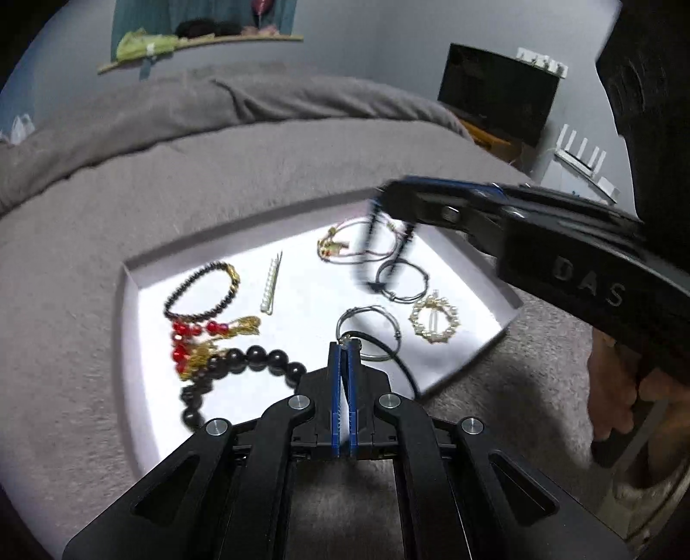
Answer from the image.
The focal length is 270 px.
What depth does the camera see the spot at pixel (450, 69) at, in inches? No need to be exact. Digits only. 44
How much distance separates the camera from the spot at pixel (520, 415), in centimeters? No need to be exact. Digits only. 15
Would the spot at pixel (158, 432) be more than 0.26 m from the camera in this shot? No
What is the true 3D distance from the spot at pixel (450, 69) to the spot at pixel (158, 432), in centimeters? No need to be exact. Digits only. 188
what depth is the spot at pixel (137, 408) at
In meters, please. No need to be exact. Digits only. 0.12
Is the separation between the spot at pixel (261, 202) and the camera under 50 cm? Yes
